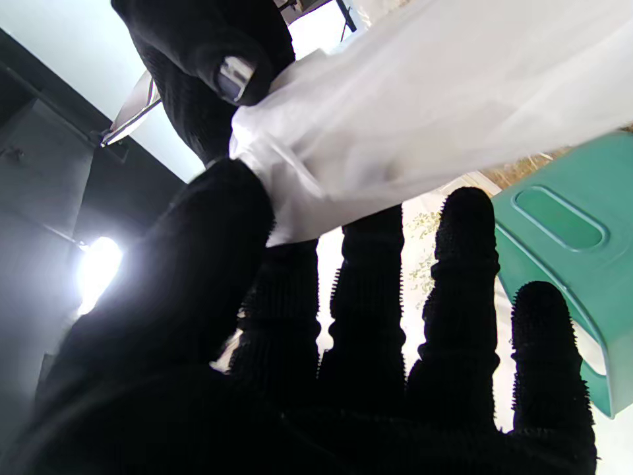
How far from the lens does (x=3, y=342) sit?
2.25 m

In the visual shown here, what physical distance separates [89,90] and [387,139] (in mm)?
4543

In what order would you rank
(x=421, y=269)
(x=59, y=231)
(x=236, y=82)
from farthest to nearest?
(x=59, y=231) > (x=421, y=269) > (x=236, y=82)

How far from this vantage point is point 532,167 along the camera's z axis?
48.6cm

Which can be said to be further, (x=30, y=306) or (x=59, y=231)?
(x=59, y=231)

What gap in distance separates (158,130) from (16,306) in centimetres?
164.0

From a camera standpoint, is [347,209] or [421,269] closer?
[347,209]

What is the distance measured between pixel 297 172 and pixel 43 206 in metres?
3.67

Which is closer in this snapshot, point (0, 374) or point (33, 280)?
point (0, 374)

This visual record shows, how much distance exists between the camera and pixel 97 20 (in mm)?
3175

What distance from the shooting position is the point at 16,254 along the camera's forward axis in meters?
2.64

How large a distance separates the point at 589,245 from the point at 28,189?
3.78m

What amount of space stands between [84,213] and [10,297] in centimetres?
103.3

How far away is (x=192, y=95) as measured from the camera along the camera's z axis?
17.8 cm

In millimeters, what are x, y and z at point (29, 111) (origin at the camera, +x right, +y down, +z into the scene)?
(-2676, -1171, 3538)

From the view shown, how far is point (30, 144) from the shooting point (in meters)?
3.34

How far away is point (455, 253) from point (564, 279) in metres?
0.17

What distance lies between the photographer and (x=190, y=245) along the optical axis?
0.226 ft

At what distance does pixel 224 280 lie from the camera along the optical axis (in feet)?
0.23

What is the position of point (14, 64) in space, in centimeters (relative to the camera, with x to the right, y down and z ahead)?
(-277.1, -158.4, 349.0)

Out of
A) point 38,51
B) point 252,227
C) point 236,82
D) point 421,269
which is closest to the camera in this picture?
point 252,227

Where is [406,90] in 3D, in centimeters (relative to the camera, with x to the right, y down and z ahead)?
(2.4, -3.9, 9.4)

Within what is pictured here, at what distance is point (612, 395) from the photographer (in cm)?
28.4
